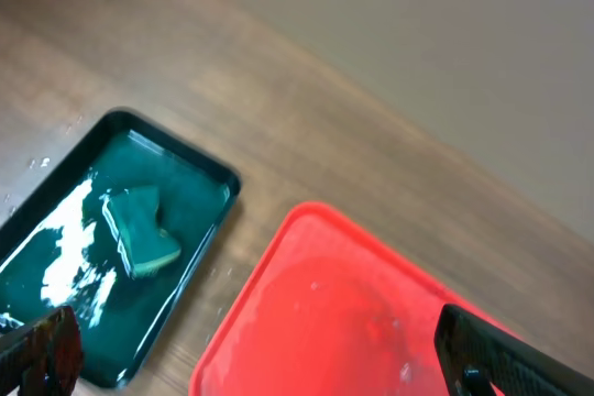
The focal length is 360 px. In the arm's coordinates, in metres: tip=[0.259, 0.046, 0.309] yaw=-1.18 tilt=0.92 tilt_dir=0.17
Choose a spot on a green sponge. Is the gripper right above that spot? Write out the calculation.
Green sponge: pixel (146, 248)
Going straight down, the gripper lands at: (174, 354)
Offset right in the picture ≈ -0.042 m
Offset up in the picture ≈ 0.105 m
Picture right, in the arm's axes = (cos(yaw), sin(yaw)) = (cos(-1.18), sin(-1.18)) = (0.381, -0.925)
Picture up, in the arm's axes = (-sin(yaw), cos(yaw)) = (0.925, 0.381)
Move = offset right * picture right + offset up * picture up = -0.042 * (0.381, -0.925) + 0.105 * (0.925, 0.381) = (0.081, 0.079) m
New position = tip + move = (0.259, 0.046) + (0.081, 0.079) = (0.340, 0.125) m
Distance to move = sqrt(0.081^2 + 0.079^2) = 0.113 m
Lined up (within 0.02 m)? 0.113 >= 0.02, so no
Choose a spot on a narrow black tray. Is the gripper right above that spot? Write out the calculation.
Narrow black tray: pixel (46, 264)
Going straight down, the gripper lands at: (174, 354)
Offset right in the picture ≈ -0.142 m
Offset up in the picture ≈ 0.086 m
Picture right, in the arm's axes = (cos(yaw), sin(yaw)) = (cos(-1.18), sin(-1.18)) = (0.381, -0.925)
Picture up, in the arm's axes = (-sin(yaw), cos(yaw)) = (0.925, 0.381)
Move = offset right * picture right + offset up * picture up = -0.142 * (0.381, -0.925) + 0.086 * (0.925, 0.381) = (0.025, 0.164) m
New position = tip + move = (0.259, 0.046) + (0.025, 0.164) = (0.284, 0.210) m
Distance to move = sqrt(0.025^2 + 0.164^2) = 0.166 m
Lined up (within 0.02 m)? 0.166 >= 0.02, so no
